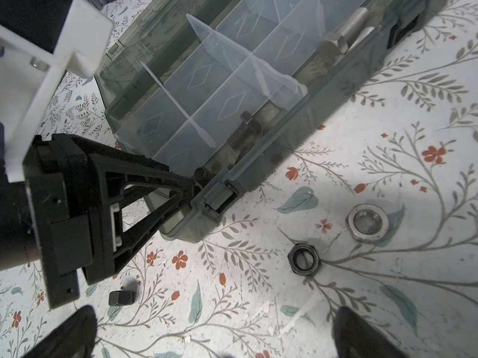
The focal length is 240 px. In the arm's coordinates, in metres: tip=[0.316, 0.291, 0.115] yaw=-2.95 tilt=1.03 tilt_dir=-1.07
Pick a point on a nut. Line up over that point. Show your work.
Nut: at (305, 259)
Spot straight below the gripper: (275, 317)
Offset right in the picture ≈ 0.028 m
Offset up in the picture ≈ 0.035 m
Picture right, in the arm's axes = (cos(yaw), sin(yaw)) = (cos(-2.95), sin(-2.95)) = (-0.982, -0.190)
Picture up, in the arm's axes = (-sin(yaw), cos(yaw)) = (0.190, -0.982)
Move = offset right × picture right + offset up × picture up = 0.028 × (-0.982, -0.190) + 0.035 × (0.190, -0.982) = (-0.021, -0.040) m
Goal = tip + move = (0.316, 0.291) + (-0.021, -0.040) = (0.295, 0.251) m
Distance to move = √((-0.021)² + (-0.040)²) = 0.045 m
Lined up to begin with (within 0.02 m)? 0.045 ≥ 0.02, so no
